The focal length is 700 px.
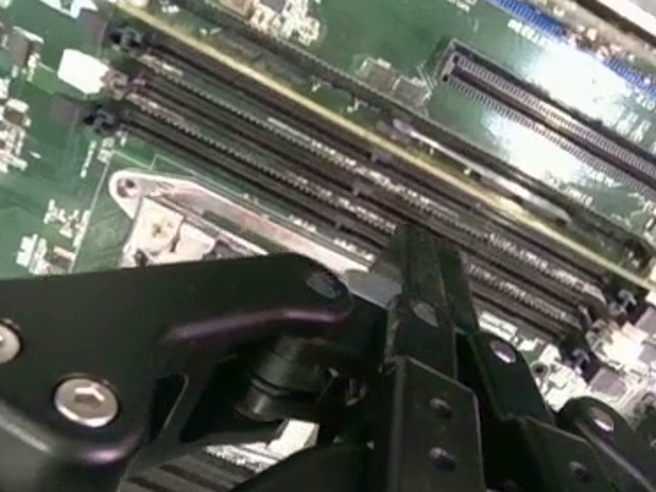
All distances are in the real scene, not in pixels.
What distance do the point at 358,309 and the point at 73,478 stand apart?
0.062 meters

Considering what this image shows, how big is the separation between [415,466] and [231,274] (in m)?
0.041

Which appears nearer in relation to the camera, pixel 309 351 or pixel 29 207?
pixel 309 351

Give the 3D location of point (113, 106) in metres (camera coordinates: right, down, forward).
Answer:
(-0.052, -0.033, 0.176)

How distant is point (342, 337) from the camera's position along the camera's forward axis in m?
0.111

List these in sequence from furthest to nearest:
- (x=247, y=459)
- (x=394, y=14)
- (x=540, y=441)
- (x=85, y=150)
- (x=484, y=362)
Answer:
1. (x=247, y=459)
2. (x=85, y=150)
3. (x=394, y=14)
4. (x=484, y=362)
5. (x=540, y=441)

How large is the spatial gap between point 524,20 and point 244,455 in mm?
152

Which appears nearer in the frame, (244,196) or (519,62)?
(519,62)

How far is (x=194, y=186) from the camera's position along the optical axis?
190mm

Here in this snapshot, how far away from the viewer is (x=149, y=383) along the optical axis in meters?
0.077

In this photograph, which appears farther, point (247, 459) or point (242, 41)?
point (247, 459)

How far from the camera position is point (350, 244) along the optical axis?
0.191m

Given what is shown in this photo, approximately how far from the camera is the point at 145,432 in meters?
0.072

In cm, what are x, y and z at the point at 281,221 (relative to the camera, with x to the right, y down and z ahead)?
(-1.2, -0.6, 19.1)

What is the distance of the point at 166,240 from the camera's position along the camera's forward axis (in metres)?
0.191

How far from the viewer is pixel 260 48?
174 millimetres

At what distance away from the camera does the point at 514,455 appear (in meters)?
0.097

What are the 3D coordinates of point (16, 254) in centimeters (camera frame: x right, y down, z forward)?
(-8.8, 0.3, 20.4)

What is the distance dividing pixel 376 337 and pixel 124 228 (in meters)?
0.106

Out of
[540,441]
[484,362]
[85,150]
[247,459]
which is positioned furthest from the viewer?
[247,459]

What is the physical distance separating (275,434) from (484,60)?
0.338 feet

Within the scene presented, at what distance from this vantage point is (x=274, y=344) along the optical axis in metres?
0.105

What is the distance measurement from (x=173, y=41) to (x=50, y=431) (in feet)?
0.414
